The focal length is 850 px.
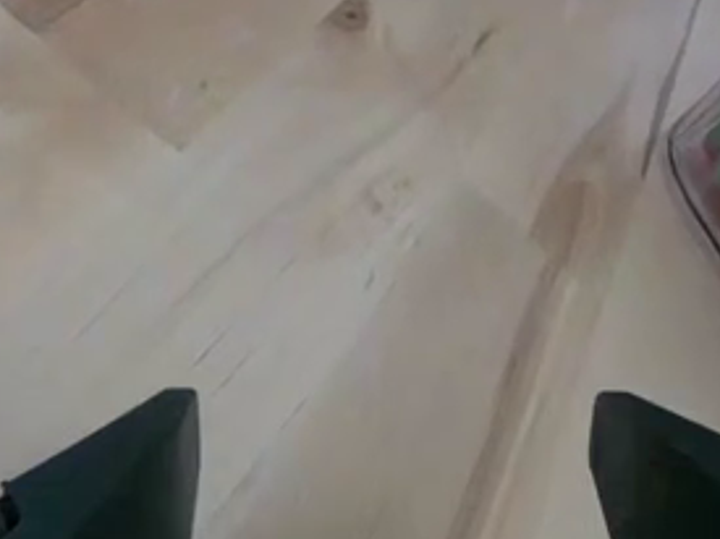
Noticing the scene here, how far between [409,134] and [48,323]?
0.094 m

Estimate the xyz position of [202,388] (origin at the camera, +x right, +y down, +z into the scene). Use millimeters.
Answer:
(-24, 18, 129)

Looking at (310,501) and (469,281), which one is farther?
(469,281)

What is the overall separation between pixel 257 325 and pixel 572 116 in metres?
0.122

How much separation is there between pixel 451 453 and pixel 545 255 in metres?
0.060

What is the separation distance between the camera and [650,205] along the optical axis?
0.734ft

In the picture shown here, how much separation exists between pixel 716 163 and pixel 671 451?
161mm

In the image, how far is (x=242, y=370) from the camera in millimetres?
134

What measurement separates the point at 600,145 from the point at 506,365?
0.086m

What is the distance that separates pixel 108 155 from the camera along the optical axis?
0.141 meters

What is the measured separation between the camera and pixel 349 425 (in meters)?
0.140

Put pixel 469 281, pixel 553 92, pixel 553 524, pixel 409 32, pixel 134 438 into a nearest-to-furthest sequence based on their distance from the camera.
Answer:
1. pixel 134 438
2. pixel 553 524
3. pixel 469 281
4. pixel 409 32
5. pixel 553 92

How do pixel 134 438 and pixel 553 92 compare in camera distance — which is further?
pixel 553 92

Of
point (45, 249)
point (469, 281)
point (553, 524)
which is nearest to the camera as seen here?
point (45, 249)

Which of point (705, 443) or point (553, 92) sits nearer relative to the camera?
point (705, 443)

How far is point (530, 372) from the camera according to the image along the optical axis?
6.63 inches

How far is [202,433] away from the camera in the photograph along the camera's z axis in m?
0.125

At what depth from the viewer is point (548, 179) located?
0.672 feet

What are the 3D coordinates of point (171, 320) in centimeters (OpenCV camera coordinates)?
(-3.0, 0.8, 13.2)

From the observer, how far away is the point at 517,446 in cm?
15.7

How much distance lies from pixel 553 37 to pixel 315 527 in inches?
6.51

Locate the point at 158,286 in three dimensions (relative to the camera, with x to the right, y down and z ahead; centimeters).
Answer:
(-3.2, 0.3, 13.4)

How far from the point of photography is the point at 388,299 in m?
0.159
